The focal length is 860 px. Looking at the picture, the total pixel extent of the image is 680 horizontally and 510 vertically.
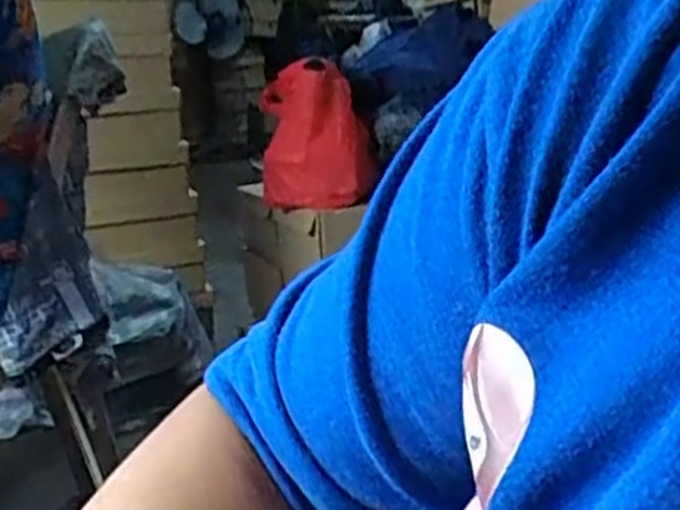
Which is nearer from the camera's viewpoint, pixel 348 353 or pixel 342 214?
pixel 348 353

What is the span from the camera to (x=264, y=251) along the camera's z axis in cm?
124.1

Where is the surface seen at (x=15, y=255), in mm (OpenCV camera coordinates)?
(-358, 1, 949)

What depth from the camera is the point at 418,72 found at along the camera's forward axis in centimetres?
123.1

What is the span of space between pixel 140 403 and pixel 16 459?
0.24 metres

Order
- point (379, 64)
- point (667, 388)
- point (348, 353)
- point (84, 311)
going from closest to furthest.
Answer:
point (667, 388), point (348, 353), point (84, 311), point (379, 64)

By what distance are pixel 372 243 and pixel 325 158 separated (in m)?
0.85

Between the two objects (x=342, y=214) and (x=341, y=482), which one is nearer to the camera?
(x=341, y=482)

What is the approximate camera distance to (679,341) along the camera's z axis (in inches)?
6.92

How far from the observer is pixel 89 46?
0.98 metres

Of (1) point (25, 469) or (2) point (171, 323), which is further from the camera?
(2) point (171, 323)

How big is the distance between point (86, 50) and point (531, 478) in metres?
0.90

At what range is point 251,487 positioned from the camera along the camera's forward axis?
296 mm

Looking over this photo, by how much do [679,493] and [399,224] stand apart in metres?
0.12

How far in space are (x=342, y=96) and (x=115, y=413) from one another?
82.3 centimetres

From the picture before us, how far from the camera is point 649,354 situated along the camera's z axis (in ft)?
0.58

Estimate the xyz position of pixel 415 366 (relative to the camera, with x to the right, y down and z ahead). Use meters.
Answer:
(0.022, 0.032, 0.249)

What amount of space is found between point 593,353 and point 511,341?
2.0cm

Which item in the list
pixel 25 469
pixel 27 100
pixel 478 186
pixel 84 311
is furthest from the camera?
pixel 25 469

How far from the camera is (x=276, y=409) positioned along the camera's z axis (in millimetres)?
289

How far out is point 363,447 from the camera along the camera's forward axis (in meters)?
0.27

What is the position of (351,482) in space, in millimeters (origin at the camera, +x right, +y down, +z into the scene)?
(4, 74, 280)

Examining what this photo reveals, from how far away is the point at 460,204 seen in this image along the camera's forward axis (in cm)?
22.9
